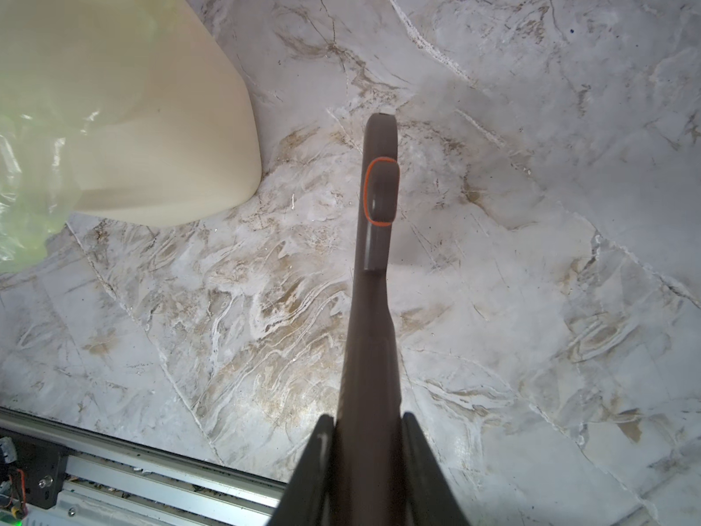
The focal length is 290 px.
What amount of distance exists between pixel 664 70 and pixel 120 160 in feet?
1.71

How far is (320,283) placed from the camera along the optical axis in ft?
1.17

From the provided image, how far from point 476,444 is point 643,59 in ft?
1.38

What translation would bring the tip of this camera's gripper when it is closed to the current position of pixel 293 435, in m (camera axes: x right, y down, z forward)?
(-0.069, 0.136, 0.252)

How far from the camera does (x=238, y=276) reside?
1.253 ft

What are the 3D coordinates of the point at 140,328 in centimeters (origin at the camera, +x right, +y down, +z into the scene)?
(-27.7, 8.1, 40.8)

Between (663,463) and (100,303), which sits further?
(100,303)

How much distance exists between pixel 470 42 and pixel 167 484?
2.047 ft

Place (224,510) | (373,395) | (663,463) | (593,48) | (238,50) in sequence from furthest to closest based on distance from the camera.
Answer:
(238,50), (224,510), (593,48), (663,463), (373,395)

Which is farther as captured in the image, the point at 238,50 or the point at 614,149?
the point at 238,50

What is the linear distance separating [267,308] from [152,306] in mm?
166

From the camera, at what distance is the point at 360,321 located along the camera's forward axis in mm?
122

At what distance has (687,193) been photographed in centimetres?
27.6

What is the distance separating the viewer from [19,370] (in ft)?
1.47

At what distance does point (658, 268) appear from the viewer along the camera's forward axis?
27.7 cm

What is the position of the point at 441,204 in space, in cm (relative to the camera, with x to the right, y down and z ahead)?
(10.4, -6.2, 33.1)

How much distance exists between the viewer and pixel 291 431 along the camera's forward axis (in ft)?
1.14

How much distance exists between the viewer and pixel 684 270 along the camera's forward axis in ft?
0.89

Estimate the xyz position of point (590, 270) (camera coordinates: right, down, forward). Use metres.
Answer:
(0.247, 0.007, 0.290)

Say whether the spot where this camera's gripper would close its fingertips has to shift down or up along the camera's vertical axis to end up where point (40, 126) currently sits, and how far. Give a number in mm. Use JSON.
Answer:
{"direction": "up", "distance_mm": 119}

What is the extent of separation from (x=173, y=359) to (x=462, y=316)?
0.36 meters

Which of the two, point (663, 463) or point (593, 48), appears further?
point (593, 48)

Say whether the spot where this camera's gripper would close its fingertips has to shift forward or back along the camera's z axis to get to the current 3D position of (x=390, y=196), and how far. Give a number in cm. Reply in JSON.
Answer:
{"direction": "forward", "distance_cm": 4.5}

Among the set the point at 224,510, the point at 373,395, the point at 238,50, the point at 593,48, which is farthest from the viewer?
the point at 238,50

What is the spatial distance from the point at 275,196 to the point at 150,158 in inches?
5.90

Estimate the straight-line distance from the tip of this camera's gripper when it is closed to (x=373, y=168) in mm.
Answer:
104

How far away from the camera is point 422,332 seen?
1.062ft
